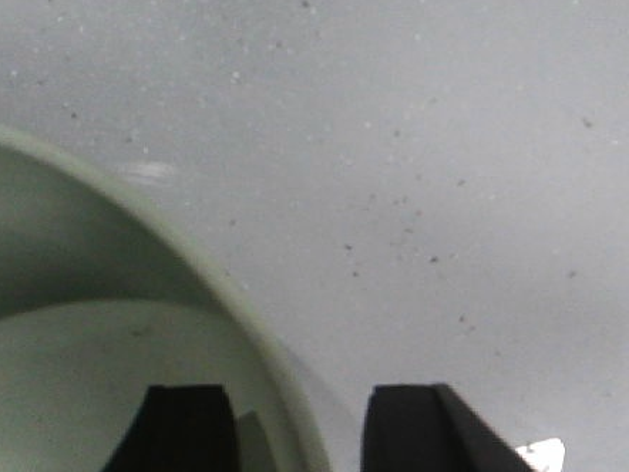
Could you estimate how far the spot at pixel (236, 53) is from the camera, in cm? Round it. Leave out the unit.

15

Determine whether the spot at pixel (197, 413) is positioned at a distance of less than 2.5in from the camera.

no

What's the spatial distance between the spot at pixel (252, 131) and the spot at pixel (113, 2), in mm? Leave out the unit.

42

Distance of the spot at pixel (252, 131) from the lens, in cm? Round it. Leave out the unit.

15

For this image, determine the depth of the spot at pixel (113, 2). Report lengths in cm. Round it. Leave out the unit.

15

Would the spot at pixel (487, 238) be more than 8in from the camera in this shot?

no

